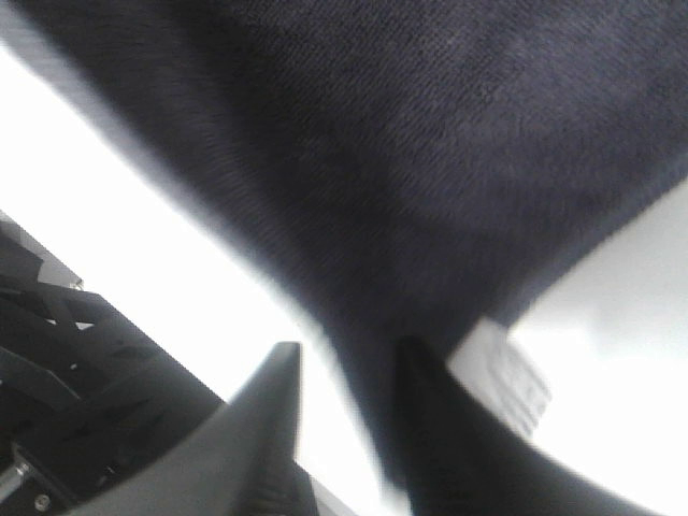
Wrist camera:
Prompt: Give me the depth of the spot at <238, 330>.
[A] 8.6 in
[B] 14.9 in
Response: A

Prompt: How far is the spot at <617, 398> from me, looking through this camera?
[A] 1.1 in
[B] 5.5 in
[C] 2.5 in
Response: B

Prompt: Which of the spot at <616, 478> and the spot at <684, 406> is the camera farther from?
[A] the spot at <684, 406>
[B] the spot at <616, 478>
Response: B

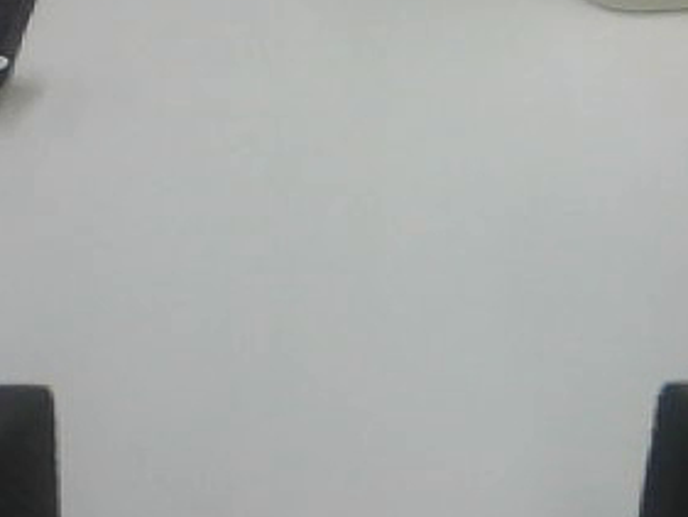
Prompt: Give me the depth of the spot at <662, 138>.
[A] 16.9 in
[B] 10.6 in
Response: A

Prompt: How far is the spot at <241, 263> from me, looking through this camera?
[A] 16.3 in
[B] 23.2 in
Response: A

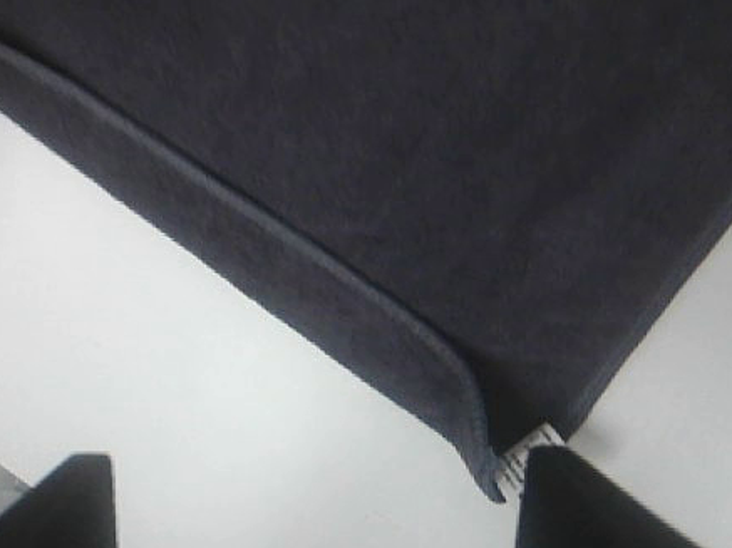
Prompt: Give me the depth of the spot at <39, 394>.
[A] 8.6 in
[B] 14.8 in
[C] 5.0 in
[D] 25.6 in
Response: B

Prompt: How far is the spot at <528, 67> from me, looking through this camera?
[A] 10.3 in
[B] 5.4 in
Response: A

